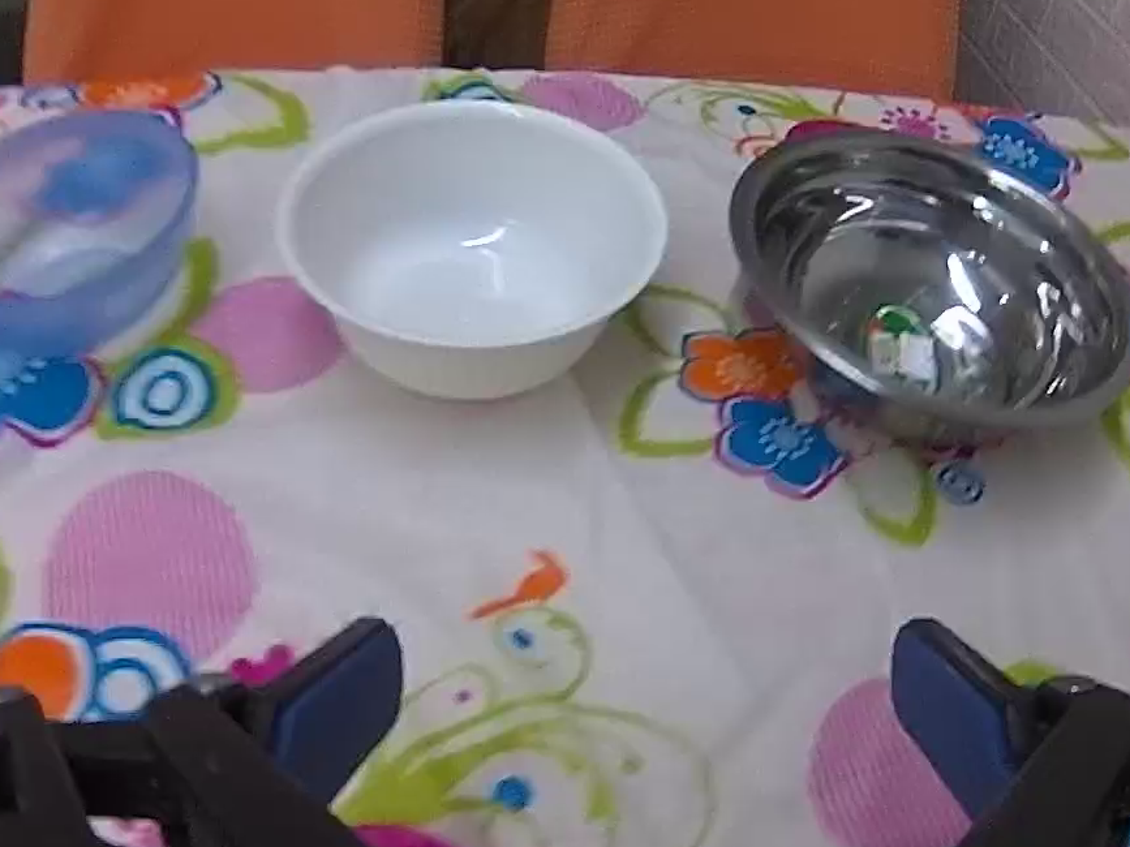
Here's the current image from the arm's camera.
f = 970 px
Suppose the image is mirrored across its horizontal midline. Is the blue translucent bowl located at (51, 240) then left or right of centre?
Left
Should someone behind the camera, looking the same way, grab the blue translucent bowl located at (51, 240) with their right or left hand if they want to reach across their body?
Right
